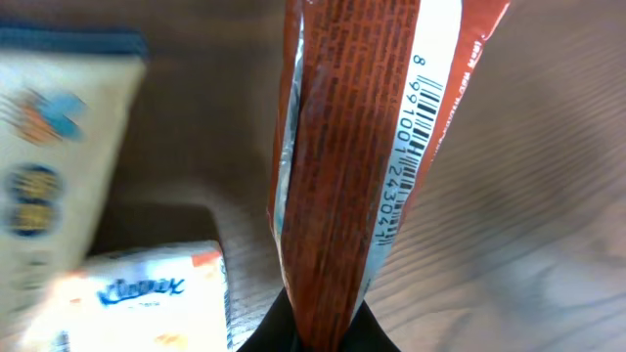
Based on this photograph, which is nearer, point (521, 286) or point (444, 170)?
point (444, 170)

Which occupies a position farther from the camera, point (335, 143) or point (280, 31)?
point (280, 31)

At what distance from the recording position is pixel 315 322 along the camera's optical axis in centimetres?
6.4

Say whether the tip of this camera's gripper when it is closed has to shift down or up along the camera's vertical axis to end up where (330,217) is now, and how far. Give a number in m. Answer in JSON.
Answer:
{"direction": "up", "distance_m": 0.026}

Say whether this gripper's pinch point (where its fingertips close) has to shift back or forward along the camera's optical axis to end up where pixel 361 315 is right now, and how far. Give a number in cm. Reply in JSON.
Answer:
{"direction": "back", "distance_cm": 2.9}

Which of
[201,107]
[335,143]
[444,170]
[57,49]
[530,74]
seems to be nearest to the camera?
[335,143]

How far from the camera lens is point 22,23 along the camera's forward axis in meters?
0.13

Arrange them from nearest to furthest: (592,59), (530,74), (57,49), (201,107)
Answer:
1. (57,49)
2. (201,107)
3. (530,74)
4. (592,59)

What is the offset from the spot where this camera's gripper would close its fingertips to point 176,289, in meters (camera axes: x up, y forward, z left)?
(-0.011, 0.029, 0.054)

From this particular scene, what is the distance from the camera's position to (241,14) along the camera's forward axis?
154 mm

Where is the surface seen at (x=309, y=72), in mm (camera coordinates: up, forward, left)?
(21, 64, 1)

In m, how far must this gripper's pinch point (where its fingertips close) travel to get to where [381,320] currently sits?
0.11

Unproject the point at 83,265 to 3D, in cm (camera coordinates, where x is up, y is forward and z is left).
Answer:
(-3.2, 11.3, 8.3)

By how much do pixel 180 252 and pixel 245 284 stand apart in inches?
1.65

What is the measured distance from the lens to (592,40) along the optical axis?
0.24m

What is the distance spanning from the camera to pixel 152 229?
5.59 inches

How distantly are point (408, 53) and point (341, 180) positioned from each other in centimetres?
2.8

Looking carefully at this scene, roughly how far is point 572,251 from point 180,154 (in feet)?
0.91

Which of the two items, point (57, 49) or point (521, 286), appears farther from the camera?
point (521, 286)

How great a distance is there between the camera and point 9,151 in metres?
0.09

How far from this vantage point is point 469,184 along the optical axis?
0.662 ft

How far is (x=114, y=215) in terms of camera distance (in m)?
0.14

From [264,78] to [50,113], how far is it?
0.09 metres

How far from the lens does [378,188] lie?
0.207ft

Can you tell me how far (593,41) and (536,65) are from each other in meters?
0.07

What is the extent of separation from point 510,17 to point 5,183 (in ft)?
0.90

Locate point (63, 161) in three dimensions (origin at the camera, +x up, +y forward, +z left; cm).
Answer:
(0.5, 9.7, 7.8)
